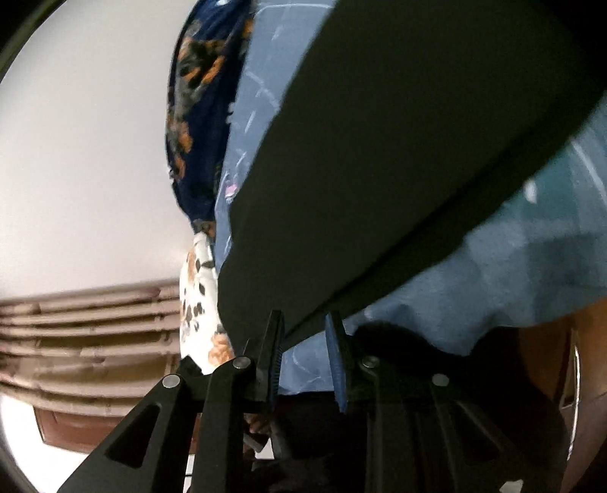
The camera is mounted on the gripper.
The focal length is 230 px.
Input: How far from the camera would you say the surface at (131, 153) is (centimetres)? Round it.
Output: about 54 centimetres
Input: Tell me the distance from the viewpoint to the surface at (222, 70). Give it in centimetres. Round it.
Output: about 31 centimetres
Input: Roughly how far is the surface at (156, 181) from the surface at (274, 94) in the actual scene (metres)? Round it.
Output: about 0.68 metres
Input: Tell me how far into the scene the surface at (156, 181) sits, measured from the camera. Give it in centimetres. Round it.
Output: about 67 centimetres
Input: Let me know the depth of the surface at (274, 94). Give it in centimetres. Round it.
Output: about 20 centimetres
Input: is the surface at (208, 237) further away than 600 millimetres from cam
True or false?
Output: true
